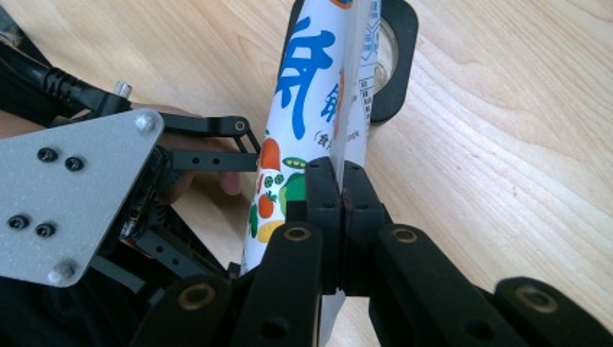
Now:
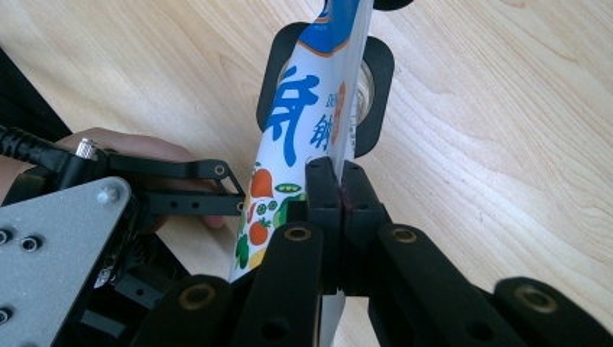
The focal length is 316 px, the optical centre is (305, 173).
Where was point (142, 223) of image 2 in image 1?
[164, 181]
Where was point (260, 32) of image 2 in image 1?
[278, 11]
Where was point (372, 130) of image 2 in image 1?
[395, 94]
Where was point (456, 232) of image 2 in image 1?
[487, 207]
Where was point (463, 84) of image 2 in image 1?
[490, 53]
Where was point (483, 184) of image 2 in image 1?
[515, 156]
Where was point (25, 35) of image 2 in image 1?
[53, 27]
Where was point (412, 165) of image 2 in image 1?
[438, 139]
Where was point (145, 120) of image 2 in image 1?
[166, 104]
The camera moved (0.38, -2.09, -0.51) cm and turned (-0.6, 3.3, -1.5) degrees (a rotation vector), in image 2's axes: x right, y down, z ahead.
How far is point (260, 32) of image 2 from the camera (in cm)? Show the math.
Same point in image 1: (278, 11)
Lens distortion: small
With the camera's turn undone = (278, 11) rotated by (0.6, -3.3, 1.5) degrees = (264, 5)
Disparity in y = 5 - 32 = -27 px
Pixels from centre = 5 - 173 = -168 px
Depth = (focal length × move down - pixels from centre × move ahead) / disparity = (316 × (-2.09) - (-168) × (-0.51)) / (-27) = (-660.44 - 85.68) / (-27) = -746.12 / (-27) = 27.6 cm
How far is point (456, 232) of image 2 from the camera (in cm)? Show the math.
Same point in image 1: (487, 207)
Lens distortion: small
With the camera's turn undone = (487, 207) rotated by (0.6, -3.3, 1.5) degrees = (462, 207)
Disparity in y = 207 - 232 = -25 px
Pixels from centre = 207 - 173 = 34 px
Depth = (focal length × move down - pixels from centre × move ahead) / disparity = (316 × (-2.09) - 34 × (-0.51)) / (-25) = (-660.44 - (-17.34)) / (-25) = -643.1 / (-25) = 25.7 cm
